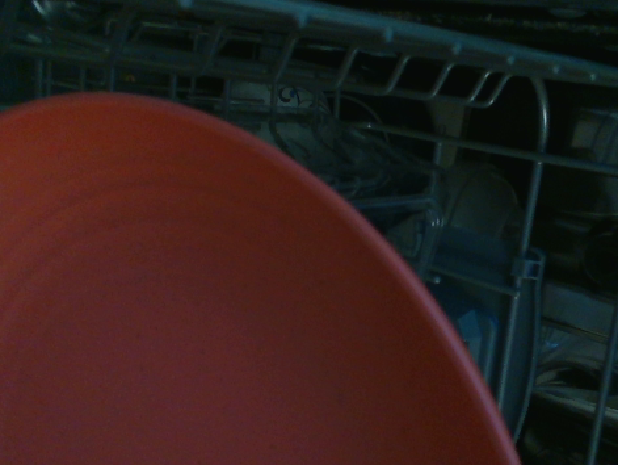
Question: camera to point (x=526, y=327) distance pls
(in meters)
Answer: 0.419 m

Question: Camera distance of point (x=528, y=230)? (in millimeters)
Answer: 399 mm

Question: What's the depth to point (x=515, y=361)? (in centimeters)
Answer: 42.3 cm

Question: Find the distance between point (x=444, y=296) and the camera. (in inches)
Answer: 17.0 in

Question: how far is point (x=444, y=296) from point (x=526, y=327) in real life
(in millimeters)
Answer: 47 mm

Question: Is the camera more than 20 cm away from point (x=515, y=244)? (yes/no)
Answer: yes

